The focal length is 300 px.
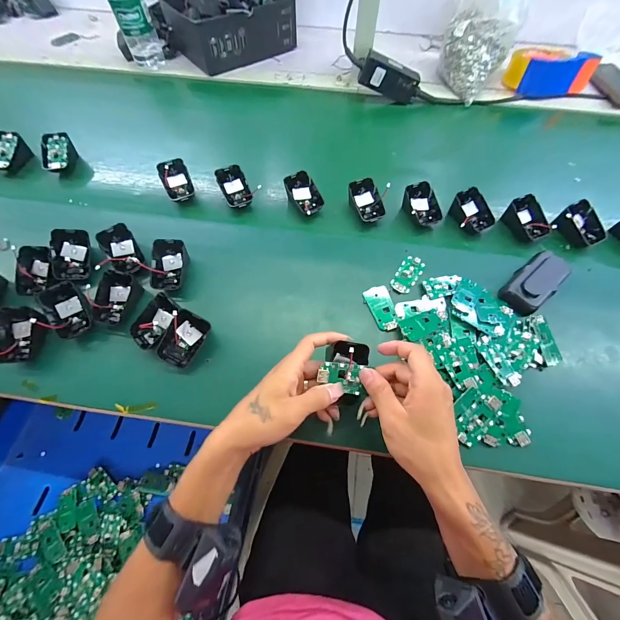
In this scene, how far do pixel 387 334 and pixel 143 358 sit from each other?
1.046 feet

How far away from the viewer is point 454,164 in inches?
28.42

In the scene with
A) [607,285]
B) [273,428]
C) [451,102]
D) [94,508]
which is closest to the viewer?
[273,428]

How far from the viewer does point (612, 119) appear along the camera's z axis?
641 mm

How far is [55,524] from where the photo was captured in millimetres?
489

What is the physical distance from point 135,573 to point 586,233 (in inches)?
28.13

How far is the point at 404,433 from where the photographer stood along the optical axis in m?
0.263

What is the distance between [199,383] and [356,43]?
68.6 centimetres

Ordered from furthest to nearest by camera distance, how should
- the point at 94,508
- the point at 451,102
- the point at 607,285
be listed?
the point at 451,102, the point at 94,508, the point at 607,285

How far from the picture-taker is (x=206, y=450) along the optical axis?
0.277 metres

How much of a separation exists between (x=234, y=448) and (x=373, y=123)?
2.400 ft

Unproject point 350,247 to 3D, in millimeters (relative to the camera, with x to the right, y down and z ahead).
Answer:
(64, -99, 471)

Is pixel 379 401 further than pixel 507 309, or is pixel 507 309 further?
pixel 507 309

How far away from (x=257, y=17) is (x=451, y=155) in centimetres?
52.1

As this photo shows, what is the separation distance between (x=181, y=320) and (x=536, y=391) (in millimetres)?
547

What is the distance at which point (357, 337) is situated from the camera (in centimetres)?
39.9

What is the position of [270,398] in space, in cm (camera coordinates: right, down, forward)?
(-3.7, 8.3, 28.0)

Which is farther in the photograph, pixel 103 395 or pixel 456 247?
pixel 456 247

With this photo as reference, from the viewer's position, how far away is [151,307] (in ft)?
1.263

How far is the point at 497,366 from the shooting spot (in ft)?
1.198

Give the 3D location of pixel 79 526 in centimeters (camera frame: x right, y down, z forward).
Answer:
(-37.6, 35.3, 48.7)

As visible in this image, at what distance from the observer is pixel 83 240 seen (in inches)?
16.62

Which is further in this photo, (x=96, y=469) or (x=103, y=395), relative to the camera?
(x=96, y=469)
